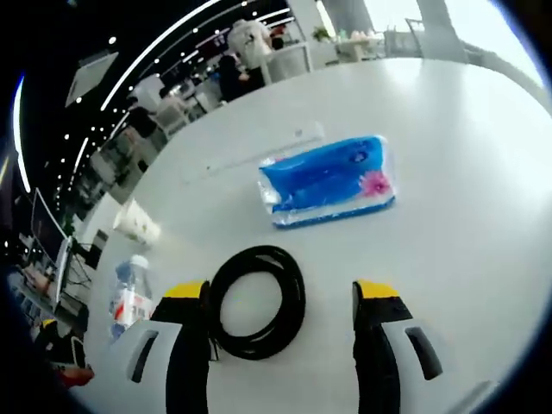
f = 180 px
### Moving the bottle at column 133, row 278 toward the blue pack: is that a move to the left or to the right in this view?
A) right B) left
A)

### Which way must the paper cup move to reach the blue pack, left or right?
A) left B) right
B)

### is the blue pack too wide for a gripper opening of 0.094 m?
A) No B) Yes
A)

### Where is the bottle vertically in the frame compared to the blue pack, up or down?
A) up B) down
B)

